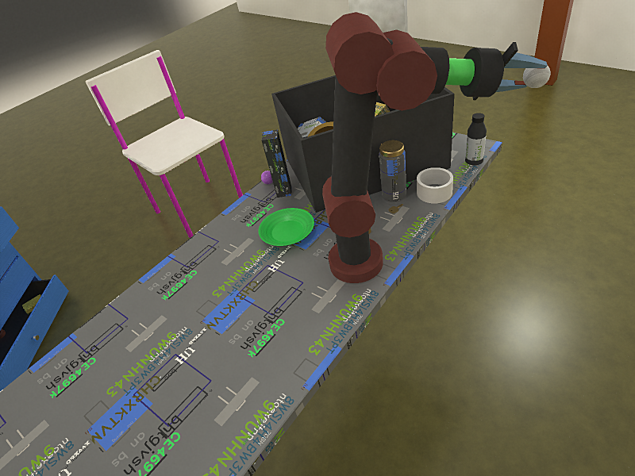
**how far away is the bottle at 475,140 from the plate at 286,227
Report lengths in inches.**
21.8 inches.

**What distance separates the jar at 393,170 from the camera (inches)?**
43.3 inches.

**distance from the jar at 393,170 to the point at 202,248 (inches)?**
20.7 inches.

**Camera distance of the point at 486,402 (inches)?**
62.0 inches.

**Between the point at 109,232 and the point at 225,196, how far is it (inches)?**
28.5 inches.

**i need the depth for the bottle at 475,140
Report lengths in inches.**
46.5 inches.

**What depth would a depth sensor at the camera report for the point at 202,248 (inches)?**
45.4 inches.

